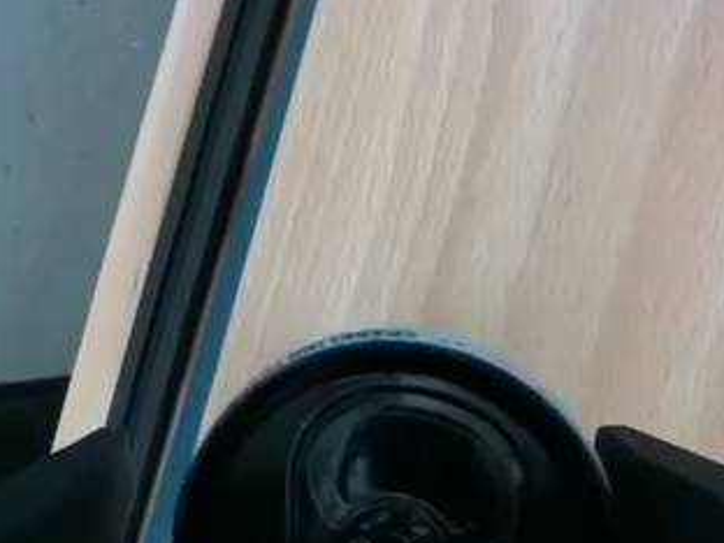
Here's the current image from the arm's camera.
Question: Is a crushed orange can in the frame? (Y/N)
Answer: N.

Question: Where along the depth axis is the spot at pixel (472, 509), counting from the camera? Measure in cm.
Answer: Approximately 9.8cm.

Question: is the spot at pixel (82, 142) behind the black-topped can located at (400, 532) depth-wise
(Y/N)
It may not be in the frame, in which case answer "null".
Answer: Y.

